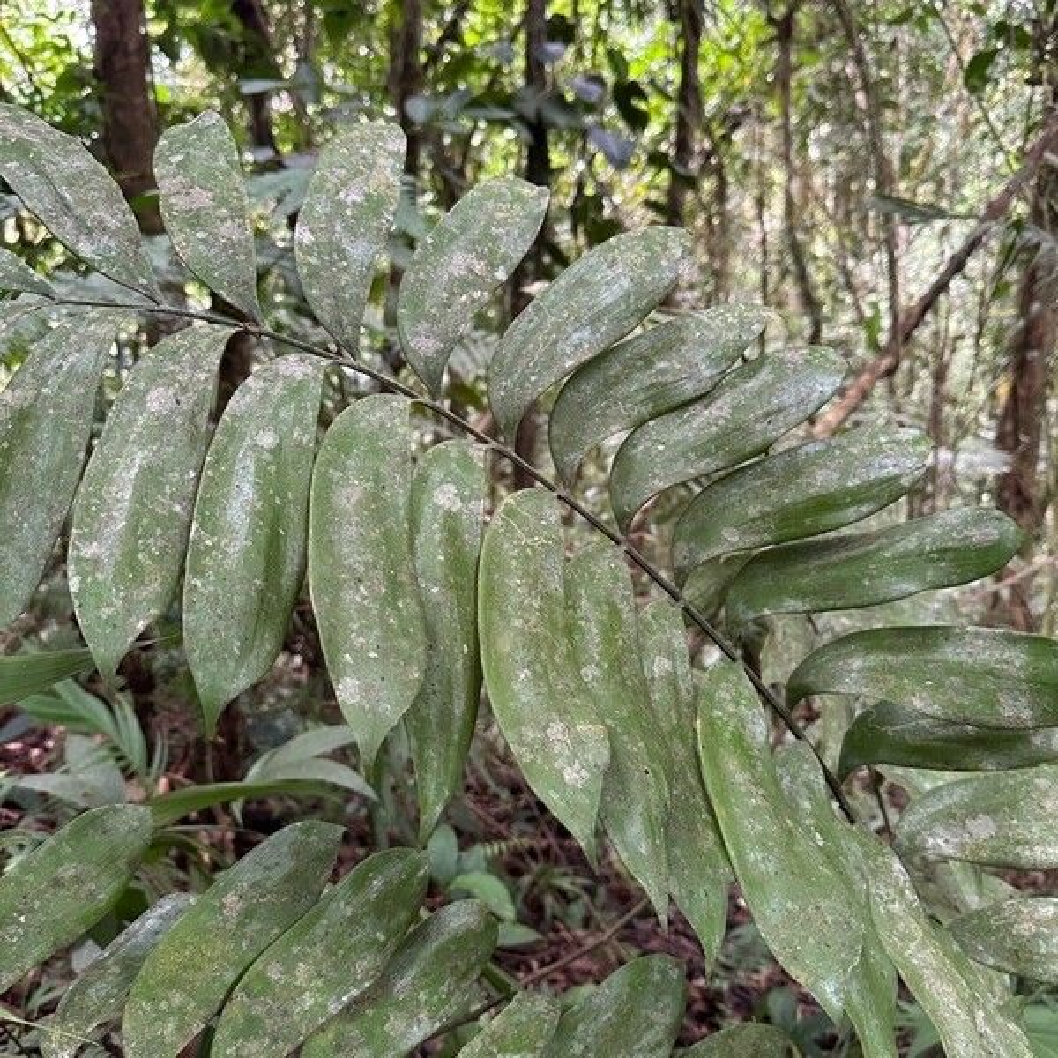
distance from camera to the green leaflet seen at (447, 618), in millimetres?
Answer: Maybe 613 millimeters.
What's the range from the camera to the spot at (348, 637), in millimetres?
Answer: Approximately 581 millimeters.
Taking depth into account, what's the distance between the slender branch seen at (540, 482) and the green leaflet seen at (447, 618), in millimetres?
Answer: Somewhere around 105 millimeters.
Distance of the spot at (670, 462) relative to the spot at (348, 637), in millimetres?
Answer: That's roughly 192 millimeters.
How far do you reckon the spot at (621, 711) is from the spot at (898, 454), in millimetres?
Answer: Roughly 178 millimeters.
